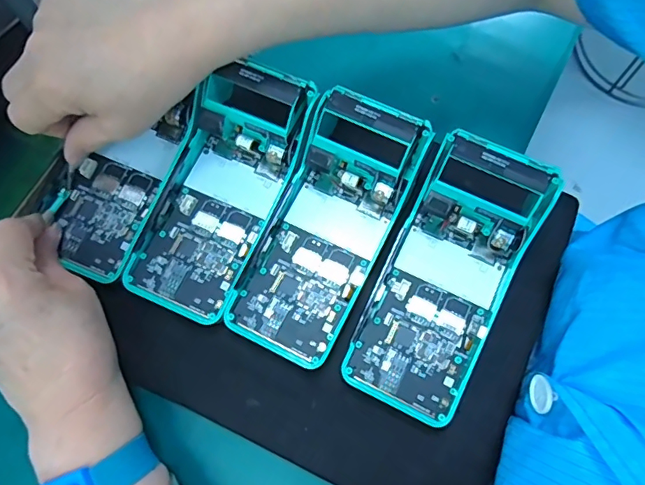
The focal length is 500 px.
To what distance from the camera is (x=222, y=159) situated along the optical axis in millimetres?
365

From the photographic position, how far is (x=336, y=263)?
1.104 feet

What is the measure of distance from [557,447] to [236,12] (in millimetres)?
275

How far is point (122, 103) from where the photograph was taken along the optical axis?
0.278m

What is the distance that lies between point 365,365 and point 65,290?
186mm

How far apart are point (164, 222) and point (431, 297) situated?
0.191 m

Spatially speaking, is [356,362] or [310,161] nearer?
[356,362]

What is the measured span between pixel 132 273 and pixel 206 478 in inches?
5.69

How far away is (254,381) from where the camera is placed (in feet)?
1.046

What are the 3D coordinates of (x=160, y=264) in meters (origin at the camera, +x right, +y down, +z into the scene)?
(-0.110, 0.015, 0.338)

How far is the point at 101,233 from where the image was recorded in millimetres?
346

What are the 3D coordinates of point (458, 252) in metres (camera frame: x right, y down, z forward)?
(0.093, 0.007, 0.339)

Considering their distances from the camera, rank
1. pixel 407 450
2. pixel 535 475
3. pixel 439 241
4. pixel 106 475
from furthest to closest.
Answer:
pixel 439 241, pixel 407 450, pixel 106 475, pixel 535 475

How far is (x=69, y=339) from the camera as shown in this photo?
0.275m

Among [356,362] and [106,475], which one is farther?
[356,362]

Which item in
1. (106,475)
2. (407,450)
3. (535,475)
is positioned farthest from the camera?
(407,450)

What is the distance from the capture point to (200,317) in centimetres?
32.6

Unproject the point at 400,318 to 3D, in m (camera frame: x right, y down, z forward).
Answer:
(0.051, 0.049, 0.324)

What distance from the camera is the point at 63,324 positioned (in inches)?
10.83

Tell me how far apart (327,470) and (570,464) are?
145 mm

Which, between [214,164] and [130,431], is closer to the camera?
[130,431]

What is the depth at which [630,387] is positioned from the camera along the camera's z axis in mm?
223

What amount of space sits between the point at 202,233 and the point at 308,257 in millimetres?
76
